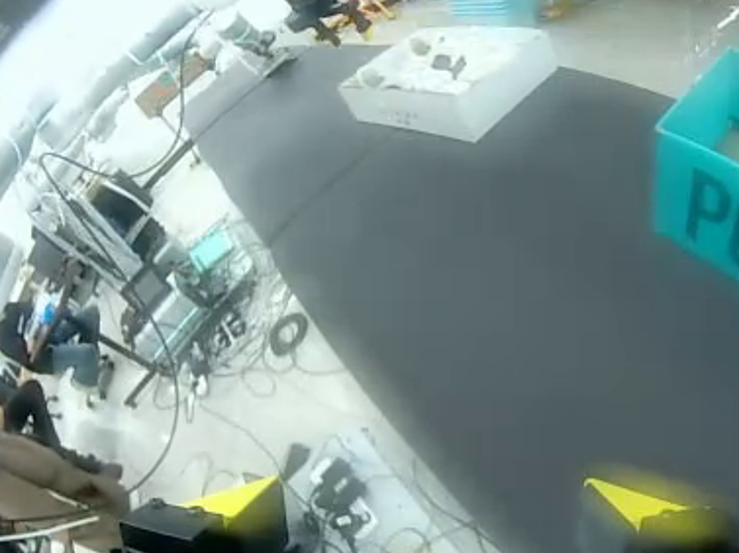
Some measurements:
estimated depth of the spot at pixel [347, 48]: 141cm
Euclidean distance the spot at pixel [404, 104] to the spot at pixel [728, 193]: 60cm
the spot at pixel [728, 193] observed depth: 28cm
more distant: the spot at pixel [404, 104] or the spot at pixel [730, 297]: The spot at pixel [404, 104]
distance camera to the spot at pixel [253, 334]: 190cm
